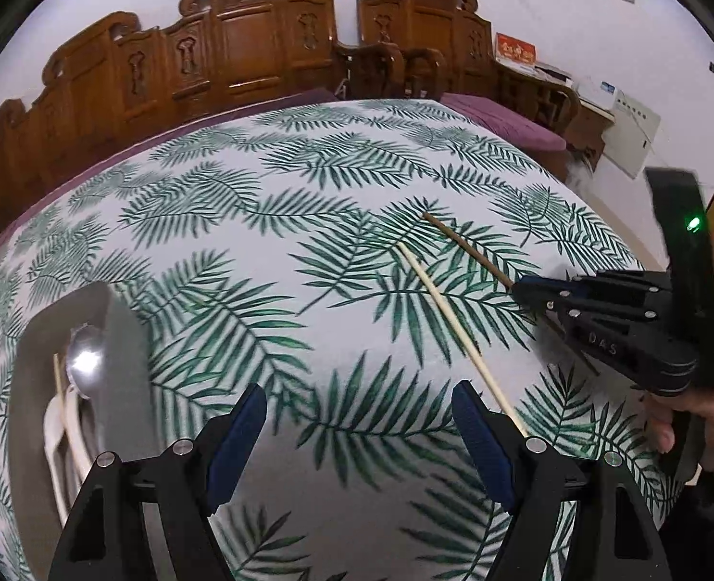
Query: In this picture, how far from the camera is the spot at pixel (331, 334)? In meters, please. Round it.
Result: ~0.19 meters.
Query: Can you see whether the spot at pixel (433, 126) or the spot at pixel (182, 200) is farther from the camera?
Result: The spot at pixel (433, 126).
Query: Estimate the real-world distance between the spot at pixel (331, 334) and the spot at pixel (415, 335). In meters, please. Round it.
Result: ~0.05 meters.
Query: Please report the distance between the lens and the spot at pixel (228, 280). In meters, please. Round it.
Result: ~0.22 meters.
Query: How much distance separates the camera from the spot at pixel (234, 508)? In meters, please. Round it.
Result: ~0.12 meters.
Query: Identify the one closer to the camera: the spot at pixel (415, 335) or the spot at pixel (491, 179).
Result: The spot at pixel (415, 335).
